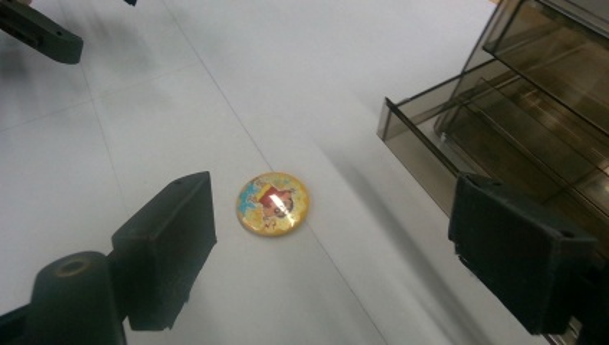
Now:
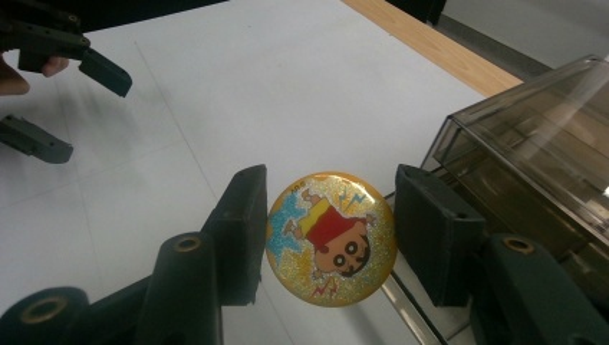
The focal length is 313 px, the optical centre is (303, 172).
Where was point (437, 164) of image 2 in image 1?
[488, 56]
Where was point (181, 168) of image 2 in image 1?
[199, 89]
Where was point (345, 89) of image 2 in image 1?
[369, 14]
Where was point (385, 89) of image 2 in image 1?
[412, 14]
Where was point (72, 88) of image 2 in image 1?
[77, 12]
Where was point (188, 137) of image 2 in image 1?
[205, 59]
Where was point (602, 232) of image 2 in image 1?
out of view
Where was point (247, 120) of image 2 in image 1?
[266, 42]
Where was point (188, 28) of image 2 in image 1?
out of view
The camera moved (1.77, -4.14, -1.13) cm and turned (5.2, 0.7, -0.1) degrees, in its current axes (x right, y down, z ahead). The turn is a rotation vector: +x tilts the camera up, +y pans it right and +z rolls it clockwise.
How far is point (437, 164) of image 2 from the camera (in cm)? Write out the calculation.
Match in image 1: (488, 56)
Lens distortion: small
Without the rotation = (488, 56) rotated by (-5.2, -0.7, 0.1) degrees = (478, 88)
Disparity in y = 88 − 164 = -76 px
Pixels from centre = 88 − 172 = -84 px
Depth = (focal length × move down − pixels from centre × move ahead) / disparity = (313 × (-4.14) − (-84) × (-1.13)) / (-76) = (-1295.82 − 94.92) / (-76) = -1390.74 / (-76) = 18.3 cm
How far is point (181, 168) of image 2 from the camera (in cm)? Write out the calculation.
Match in image 1: (199, 89)
Lens distortion: small
Without the rotation = (199, 89) rotated by (-5.2, -0.7, 0.1) degrees = (197, 118)
Disparity in y = 118 − 168 = -50 px
Pixels from centre = 118 − 172 = -54 px
Depth = (focal length × move down − pixels from centre × move ahead) / disparity = (313 × (-4.14) − (-54) × (-1.13)) / (-50) = (-1295.82 − 61.02) / (-50) = -1356.84 / (-50) = 27.1 cm
